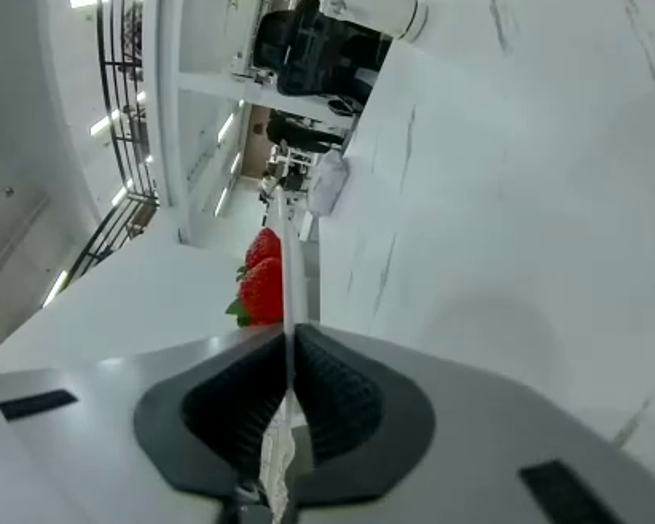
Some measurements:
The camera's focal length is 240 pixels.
camera range to the spot at (129, 128):
2.8 metres
est. distance the spot at (177, 35) to the spot at (443, 250):
3.4 metres
distance camera to the spot at (133, 123):
2.8 metres
greater camera distance (the spot at (101, 50), the spot at (443, 250)):
the spot at (101, 50)
the spot at (69, 233) camera depth:
4.1 metres
distance between the spot at (133, 123) and the spot at (101, 50):
1.3 metres
estimated 3D distance, the spot at (129, 128) to the spot at (125, 322):
3.5 metres
sensor-to-spot at (125, 322) distance:
1.4 metres
